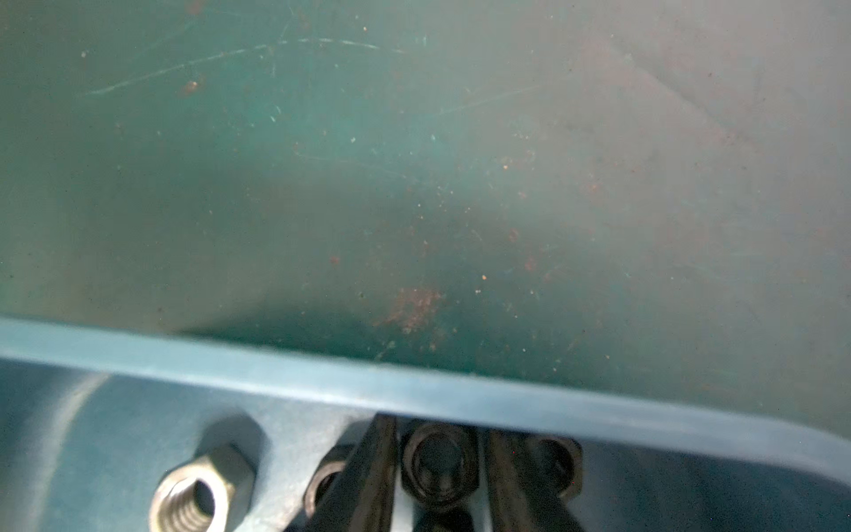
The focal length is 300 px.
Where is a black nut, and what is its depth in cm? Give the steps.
Location: (439, 447)
Edges: (402, 466), (478, 467)
Apparent size = √((478 − 402)² + (467 − 466)²) = 76 px
Actual size ≈ 2.3 cm
Distance = focal length × actual size ÷ apparent size = 300 × 2.3 ÷ 76 = 9.1 cm
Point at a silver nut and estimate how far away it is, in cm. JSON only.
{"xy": [202, 495], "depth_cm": 9.8}
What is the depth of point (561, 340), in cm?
11.0
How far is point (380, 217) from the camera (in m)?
0.119
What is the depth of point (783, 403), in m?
0.106
